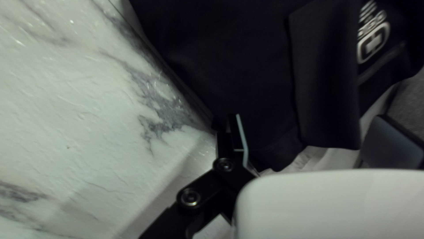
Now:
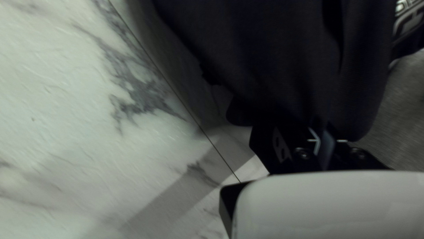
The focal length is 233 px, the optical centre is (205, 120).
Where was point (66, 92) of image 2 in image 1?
[97, 117]
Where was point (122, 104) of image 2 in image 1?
[150, 124]
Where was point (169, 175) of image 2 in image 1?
hidden
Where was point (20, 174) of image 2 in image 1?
[58, 205]
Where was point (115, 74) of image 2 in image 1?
[142, 95]
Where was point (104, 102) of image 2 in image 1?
[133, 123]
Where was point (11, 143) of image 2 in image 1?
[48, 174]
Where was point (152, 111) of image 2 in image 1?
[180, 128]
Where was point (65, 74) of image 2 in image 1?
[96, 99]
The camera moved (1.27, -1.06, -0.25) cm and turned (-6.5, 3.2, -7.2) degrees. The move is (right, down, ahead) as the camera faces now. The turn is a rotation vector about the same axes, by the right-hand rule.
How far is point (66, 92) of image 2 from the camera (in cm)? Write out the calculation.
Match in image 1: (97, 117)
Lens distortion: small
Without the rotation = (97, 117) rotated by (6.5, -3.2, 7.2) degrees = (82, 75)
Shift in y = 75 - 92 = -17 px
Pixels from centre = 75 - 120 = -45 px
Depth = (focal length · move down - pixels from centre · move ahead) / shift = (233 · (-1.06) - (-45) · (-0.25)) / (-17) = (-246.98 - 11.25) / (-17) = -258.23 / (-17) = 15.2 cm
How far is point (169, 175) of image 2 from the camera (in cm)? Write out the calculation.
Match in image 1: hidden, so can't triangulate
Estimated depth ≈ 21.7 cm
